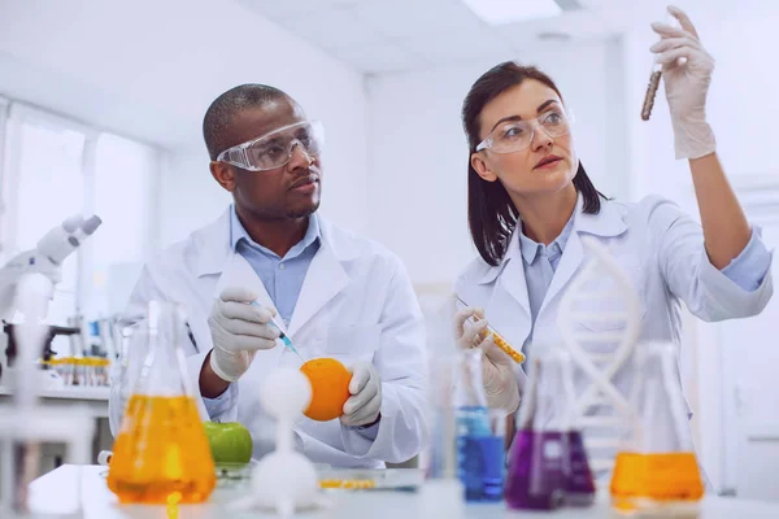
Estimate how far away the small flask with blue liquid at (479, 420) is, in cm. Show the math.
Opposite edges: (477, 350), (482, 502)
True size ≈ 15.0 cm
Size in the image = √((482 − 477)² + (502 − 350)²) = 152 px
Focal length ≈ 860 px
Distance from the camera = focal length × true size ÷ size in the image = 860 × 15.0 ÷ 152 = 84.9 cm
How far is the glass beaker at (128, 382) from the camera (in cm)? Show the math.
Opposite edges: (130, 324), (114, 438)
True size ≈ 14.0 cm
Size in the image = √((130 − 114)² + (438 − 324)²) = 115 px
Distance from the camera = focal length × true size ÷ size in the image = 860 × 14.0 ÷ 115 = 104.7 cm
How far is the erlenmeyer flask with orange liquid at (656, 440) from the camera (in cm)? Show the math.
Opposite edges: (671, 344), (638, 516)
True size ≈ 16.4 cm
Size in the image = √((671 − 638)² + (516 − 344)²) = 175 px
Distance from the camera = focal length × true size ÷ size in the image = 860 × 16.4 ÷ 175 = 80.6 cm
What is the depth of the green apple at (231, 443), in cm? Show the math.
Opposite edges: (208, 443), (252, 443)
True size ≈ 5.9 cm
Size in the image = 252 − 208 = 44 px
Distance from the camera = focal length × true size ÷ size in the image = 860 × 5.9 ÷ 44 = 115.3 cm
